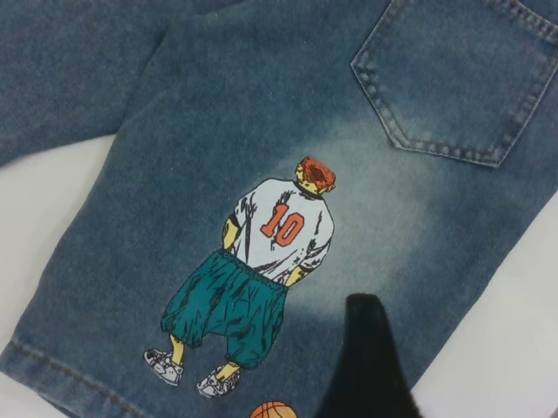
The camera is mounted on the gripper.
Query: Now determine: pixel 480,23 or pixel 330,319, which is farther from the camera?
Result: Pixel 480,23
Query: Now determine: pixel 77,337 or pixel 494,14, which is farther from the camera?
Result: Pixel 494,14
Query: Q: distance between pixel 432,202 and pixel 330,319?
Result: 101 millimetres
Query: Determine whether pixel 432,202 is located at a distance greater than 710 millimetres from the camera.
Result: No
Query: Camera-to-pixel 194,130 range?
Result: 331 millimetres
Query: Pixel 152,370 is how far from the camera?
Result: 301 millimetres
